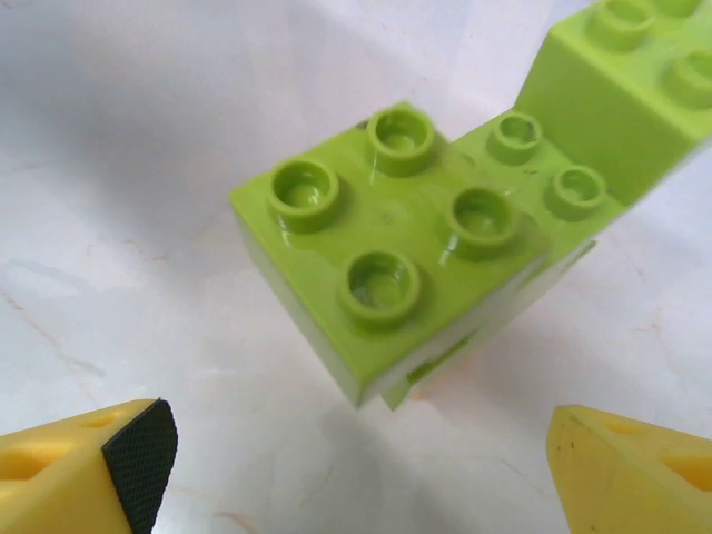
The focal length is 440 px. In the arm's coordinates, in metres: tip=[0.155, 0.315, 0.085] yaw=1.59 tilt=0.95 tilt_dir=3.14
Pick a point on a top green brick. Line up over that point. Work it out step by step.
Top green brick: at (389, 245)
Where the gripper would land: (360, 423)
Error right in the picture ≈ 0.002 m
Error up in the picture ≈ 0.016 m
Picture right, in the arm's axes = (cos(yaw), sin(yaw)) = (cos(1.59), sin(1.59)) = (-0.019, 1.000)
Picture up, in the arm's axes = (-sin(yaw), cos(yaw)) = (-1.000, -0.019)
Move = error right × picture right + error up × picture up = 0.002 × (-0.019, 1.000) + 0.016 × (-1.000, -0.019) = (-0.016, 0.002) m
New position = tip + move = (0.155, 0.315) + (-0.016, 0.002) = (0.139, 0.317) m
Length of the move = √((-0.016)² + 0.002²) = 0.016 m
Already lined up (within 0.02 m)? 0.016 < 0.02, so yes
